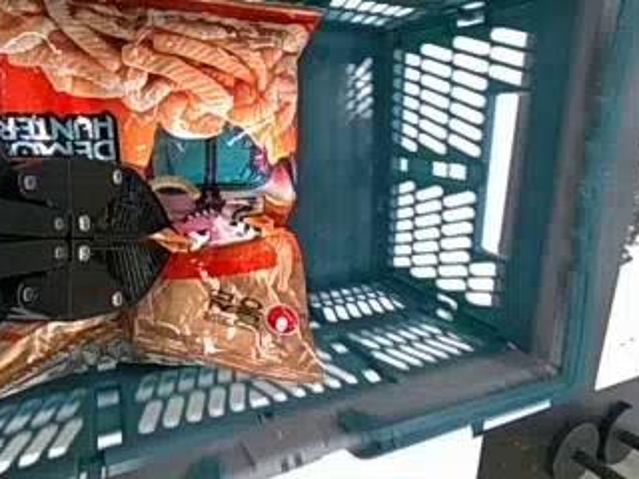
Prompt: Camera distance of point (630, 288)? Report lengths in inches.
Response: 78.9 in, roughly.

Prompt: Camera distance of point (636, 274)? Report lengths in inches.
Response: 78.8 in, roughly.

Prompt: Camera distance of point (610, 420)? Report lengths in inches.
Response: 86.1 in, roughly.

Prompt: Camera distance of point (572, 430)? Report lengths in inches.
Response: 79.3 in, roughly.

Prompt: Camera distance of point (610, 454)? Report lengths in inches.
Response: 87.5 in, roughly.

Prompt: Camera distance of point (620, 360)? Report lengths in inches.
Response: 83.1 in, roughly.

